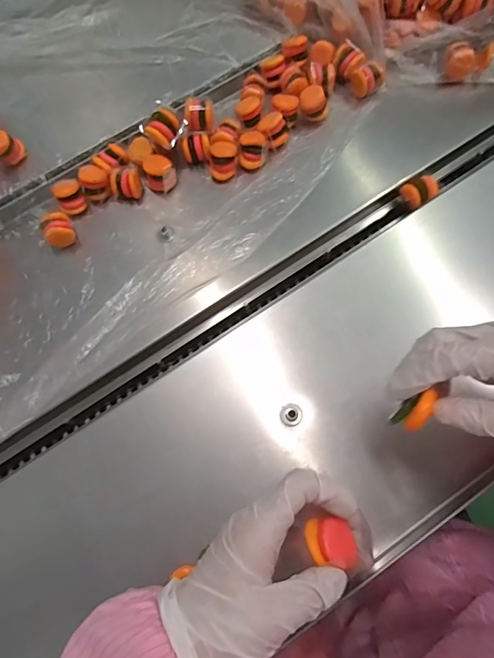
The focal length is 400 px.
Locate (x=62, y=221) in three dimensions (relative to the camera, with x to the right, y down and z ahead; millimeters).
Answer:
(-196, -114, 423)

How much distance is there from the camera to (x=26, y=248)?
440 mm

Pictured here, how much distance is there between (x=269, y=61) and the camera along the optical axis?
0.47 m

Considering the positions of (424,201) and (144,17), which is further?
(144,17)

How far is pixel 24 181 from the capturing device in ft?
1.45

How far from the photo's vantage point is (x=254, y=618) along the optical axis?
194 millimetres

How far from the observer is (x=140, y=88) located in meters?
0.47

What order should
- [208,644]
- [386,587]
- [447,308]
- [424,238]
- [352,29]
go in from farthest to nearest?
1. [447,308]
2. [424,238]
3. [352,29]
4. [386,587]
5. [208,644]

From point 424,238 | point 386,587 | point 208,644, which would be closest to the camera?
point 208,644

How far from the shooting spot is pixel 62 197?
42.8 centimetres

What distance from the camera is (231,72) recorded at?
1.567ft

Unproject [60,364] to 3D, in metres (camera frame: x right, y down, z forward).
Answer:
(-0.180, 0.035, 0.386)

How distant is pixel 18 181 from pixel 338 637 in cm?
56.7

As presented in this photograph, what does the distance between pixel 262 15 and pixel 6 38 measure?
306mm

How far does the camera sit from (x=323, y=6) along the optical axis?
45.6cm

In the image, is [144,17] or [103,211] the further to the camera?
[144,17]

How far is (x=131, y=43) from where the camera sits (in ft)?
1.59

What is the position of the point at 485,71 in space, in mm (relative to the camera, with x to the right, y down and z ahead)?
(272, -294, 454)

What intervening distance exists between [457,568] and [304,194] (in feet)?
1.32

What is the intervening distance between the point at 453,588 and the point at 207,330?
33.7 centimetres

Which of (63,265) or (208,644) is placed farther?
(63,265)

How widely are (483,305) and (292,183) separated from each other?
6.083 feet
